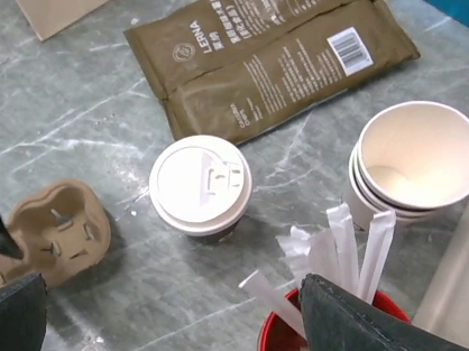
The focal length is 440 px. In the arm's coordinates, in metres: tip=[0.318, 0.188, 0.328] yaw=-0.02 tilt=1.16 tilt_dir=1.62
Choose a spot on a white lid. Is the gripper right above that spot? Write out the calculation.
White lid: at (199, 183)
Where the gripper would land: (229, 331)
Error right in the picture ≈ -0.016 m
Error up in the picture ≈ 0.116 m
Picture right, in the arm's axes = (cos(yaw), sin(yaw)) = (cos(-0.02), sin(-0.02)) = (1.000, -0.020)
Picture up, in the arm's axes = (-sin(yaw), cos(yaw)) = (0.020, 1.000)
Move = error right * picture right + error up * picture up = -0.016 * (1.000, -0.020) + 0.116 * (0.020, 1.000) = (-0.014, 0.116) m
Goal = tip + move = (0.318, 0.188) + (-0.014, 0.116) = (0.304, 0.304) m
Distance to move = sqrt((-0.014)^2 + 0.116^2) = 0.117 m
Lined up (within 0.02 m)? 0.117 >= 0.02, so no
